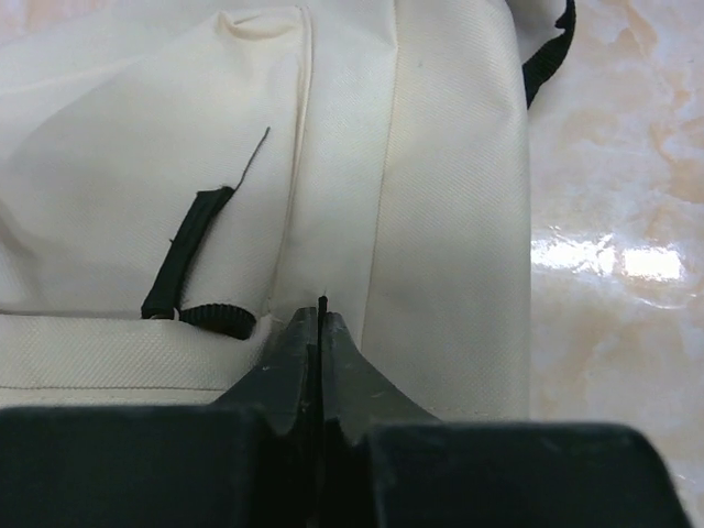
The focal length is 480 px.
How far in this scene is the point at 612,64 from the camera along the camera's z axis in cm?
19.1

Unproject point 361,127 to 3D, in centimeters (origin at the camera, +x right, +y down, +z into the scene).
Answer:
(0.3, -5.0, 17.4)

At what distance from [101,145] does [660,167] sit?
206 mm

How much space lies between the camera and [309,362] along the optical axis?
10.0 cm

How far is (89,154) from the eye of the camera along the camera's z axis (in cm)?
16.9

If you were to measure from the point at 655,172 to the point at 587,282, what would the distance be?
0.154 ft

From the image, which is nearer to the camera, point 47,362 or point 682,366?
point 47,362

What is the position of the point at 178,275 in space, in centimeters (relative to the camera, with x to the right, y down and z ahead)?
(-4.7, 0.3, 12.6)

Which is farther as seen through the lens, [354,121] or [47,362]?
[354,121]

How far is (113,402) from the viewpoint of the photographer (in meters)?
0.109

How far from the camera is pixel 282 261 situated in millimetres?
159

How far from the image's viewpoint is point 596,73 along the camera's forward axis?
192mm

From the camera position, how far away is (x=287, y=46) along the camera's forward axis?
0.192 metres

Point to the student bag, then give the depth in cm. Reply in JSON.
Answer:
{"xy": [121, 165], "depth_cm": 16.9}

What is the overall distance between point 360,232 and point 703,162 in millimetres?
125

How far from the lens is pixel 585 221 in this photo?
0.600 feet

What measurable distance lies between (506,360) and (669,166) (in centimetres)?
9.9

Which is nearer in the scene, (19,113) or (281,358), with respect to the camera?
(281,358)
